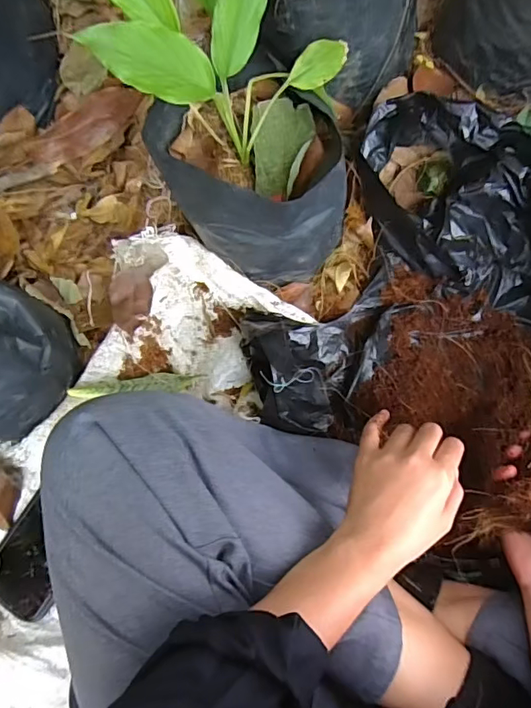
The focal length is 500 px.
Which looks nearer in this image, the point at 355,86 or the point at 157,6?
the point at 157,6

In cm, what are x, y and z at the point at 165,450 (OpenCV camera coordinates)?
(-7.1, 7.0, 34.8)

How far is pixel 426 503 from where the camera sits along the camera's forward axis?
35.3cm

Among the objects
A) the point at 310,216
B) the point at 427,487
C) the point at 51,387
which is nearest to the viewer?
the point at 427,487

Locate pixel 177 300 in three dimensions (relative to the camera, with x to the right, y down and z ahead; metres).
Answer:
(-0.094, -0.056, 0.543)

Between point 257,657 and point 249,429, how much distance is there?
20.1 centimetres

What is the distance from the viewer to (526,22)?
45.4 centimetres

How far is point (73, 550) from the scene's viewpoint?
33.8 centimetres

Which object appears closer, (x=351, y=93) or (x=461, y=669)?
(x=461, y=669)

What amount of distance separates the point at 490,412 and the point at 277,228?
278 mm

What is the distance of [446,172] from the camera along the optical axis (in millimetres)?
517

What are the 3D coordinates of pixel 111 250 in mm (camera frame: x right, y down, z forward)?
(-180, -120, 596)

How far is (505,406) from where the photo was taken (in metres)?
0.495

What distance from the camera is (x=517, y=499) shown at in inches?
15.30

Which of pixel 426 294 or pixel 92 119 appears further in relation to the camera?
pixel 92 119

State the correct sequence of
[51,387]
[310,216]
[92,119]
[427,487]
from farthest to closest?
[92,119] → [51,387] → [310,216] → [427,487]

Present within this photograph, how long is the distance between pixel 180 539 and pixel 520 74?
0.533 metres

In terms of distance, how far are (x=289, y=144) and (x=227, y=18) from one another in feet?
0.383

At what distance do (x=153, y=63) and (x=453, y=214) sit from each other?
297mm

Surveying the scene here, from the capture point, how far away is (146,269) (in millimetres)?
573

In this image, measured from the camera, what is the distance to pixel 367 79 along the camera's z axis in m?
0.512

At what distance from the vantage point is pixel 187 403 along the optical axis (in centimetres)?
40.2

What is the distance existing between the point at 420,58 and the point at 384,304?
0.875ft
